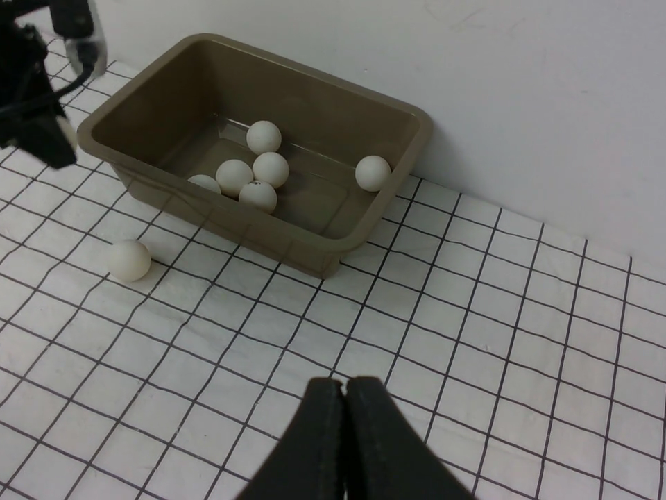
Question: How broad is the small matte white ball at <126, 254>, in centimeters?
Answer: 3.9 cm

